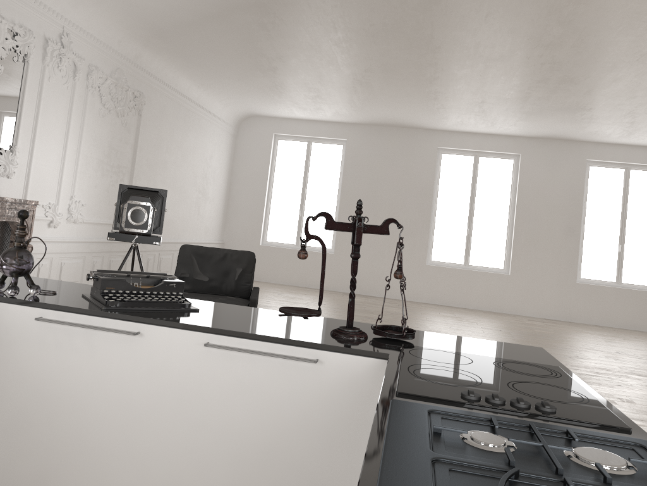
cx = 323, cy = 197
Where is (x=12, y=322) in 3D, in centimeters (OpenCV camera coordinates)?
(-109, 43, 195)

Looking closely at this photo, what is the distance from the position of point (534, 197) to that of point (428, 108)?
338cm

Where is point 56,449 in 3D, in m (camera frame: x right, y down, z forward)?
(-0.90, 0.85, 1.89)

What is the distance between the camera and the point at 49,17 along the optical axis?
6457 millimetres

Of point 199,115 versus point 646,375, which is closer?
point 646,375

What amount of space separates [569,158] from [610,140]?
84cm

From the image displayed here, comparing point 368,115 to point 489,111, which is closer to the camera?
point 489,111

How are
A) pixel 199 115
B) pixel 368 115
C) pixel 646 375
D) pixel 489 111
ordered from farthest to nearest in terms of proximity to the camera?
pixel 368 115
pixel 199 115
pixel 489 111
pixel 646 375

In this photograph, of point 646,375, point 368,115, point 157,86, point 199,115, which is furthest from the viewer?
point 368,115

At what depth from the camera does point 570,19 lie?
601cm

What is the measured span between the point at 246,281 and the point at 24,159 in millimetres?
2919

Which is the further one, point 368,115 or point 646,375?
point 368,115

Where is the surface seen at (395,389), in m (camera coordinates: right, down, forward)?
(0.17, 0.45, 1.32)

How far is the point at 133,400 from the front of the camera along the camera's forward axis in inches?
73.2

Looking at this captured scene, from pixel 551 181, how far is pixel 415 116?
3.37 meters

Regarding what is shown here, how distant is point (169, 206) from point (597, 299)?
8851 millimetres

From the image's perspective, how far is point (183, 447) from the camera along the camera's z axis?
1.82 metres

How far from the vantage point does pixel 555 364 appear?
6.16 feet

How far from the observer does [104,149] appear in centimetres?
787

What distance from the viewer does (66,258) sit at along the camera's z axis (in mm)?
7255

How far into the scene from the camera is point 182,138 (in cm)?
1035

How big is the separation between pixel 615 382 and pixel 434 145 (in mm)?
7192

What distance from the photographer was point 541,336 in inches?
351
